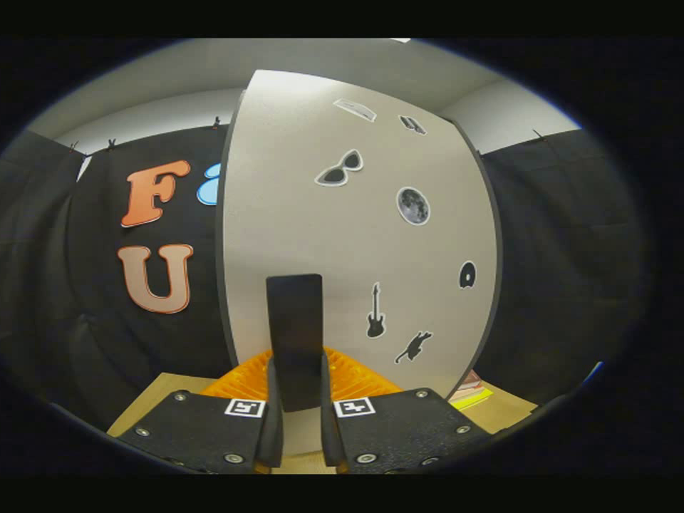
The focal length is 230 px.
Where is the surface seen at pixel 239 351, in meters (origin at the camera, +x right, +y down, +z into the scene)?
(-0.069, 0.076, 0.134)

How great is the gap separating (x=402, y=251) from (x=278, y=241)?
10.7 cm

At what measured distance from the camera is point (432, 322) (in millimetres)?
208

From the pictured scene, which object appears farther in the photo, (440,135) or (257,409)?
(440,135)

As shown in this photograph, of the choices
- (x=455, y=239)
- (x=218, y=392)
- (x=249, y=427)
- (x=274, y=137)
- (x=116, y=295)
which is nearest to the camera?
(x=249, y=427)

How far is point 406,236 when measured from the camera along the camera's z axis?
19.8 cm

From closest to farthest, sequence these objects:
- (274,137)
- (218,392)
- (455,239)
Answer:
(218,392), (274,137), (455,239)

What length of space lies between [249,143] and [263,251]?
3.88 inches

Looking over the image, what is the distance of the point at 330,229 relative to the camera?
0.169 metres

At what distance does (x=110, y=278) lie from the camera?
0.409 meters

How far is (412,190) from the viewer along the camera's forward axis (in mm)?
204

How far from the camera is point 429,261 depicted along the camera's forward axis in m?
0.208

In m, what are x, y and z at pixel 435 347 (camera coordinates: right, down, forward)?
(0.104, 0.106, 0.210)

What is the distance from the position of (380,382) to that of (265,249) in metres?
0.117

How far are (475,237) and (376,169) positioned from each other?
147mm

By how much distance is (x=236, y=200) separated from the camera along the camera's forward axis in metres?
0.141

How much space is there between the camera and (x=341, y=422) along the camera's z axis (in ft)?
0.188

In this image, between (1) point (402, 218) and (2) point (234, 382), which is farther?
(1) point (402, 218)

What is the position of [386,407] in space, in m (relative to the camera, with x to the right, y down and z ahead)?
(0.020, 0.061, 0.065)

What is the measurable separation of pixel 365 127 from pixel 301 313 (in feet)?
0.650

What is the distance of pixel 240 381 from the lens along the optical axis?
0.086 meters

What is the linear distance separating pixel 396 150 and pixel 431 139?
0.234ft

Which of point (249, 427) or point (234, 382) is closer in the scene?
point (249, 427)
